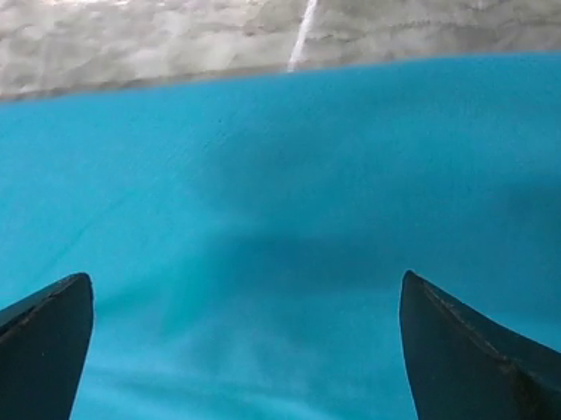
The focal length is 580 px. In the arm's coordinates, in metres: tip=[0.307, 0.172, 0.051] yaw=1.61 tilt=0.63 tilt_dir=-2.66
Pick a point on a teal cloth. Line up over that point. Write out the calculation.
Teal cloth: at (246, 220)
Where the gripper would land: (283, 241)
Offset right in the picture ~ -0.013 m
Offset up in the picture ~ 0.006 m
Picture right, in the arm's axes = (cos(yaw), sin(yaw)) = (cos(1.61), sin(1.61)) = (-0.039, 0.999)
Picture up, in the arm's axes = (-sin(yaw), cos(yaw)) = (-0.999, -0.039)
Move = offset right * picture right + offset up * picture up = -0.013 * (-0.039, 0.999) + 0.006 * (-0.999, -0.039) = (-0.005, -0.013) m
Goal = tip + move = (0.307, 0.172) + (-0.005, -0.013) = (0.302, 0.159) m
Distance to move = sqrt((-0.005)**2 + (-0.013)**2) = 0.014 m
Lined up already (within 0.02 m)? 0.014 < 0.02, so yes
